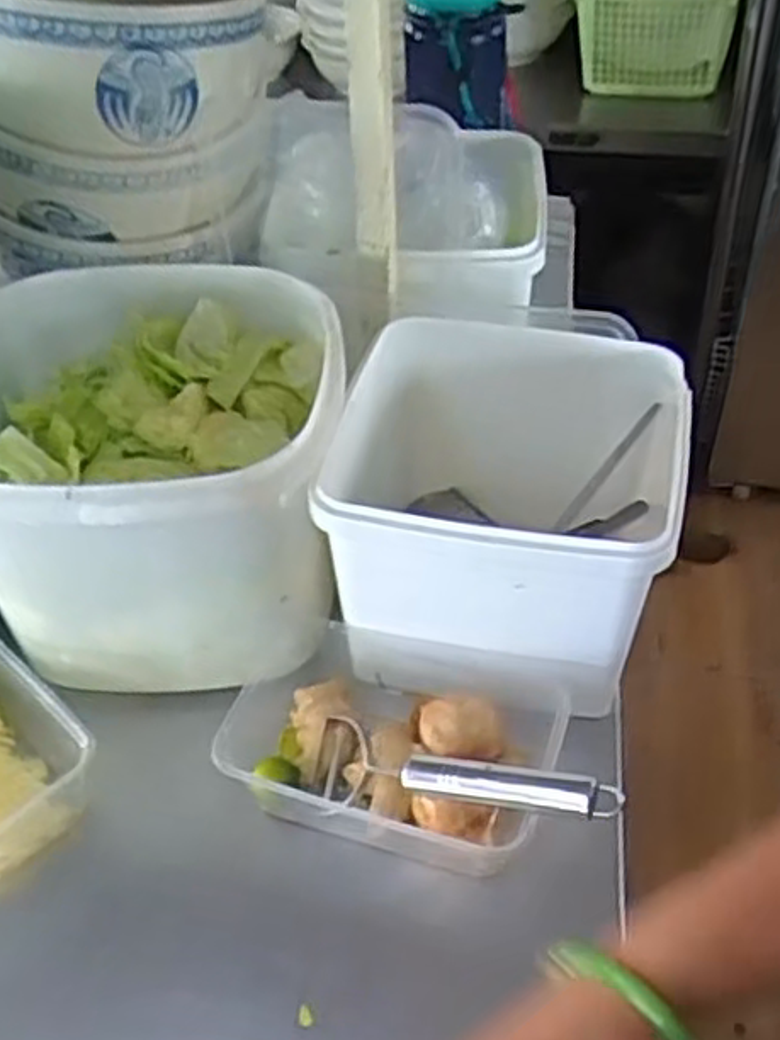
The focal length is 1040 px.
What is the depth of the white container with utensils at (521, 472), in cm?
63.0
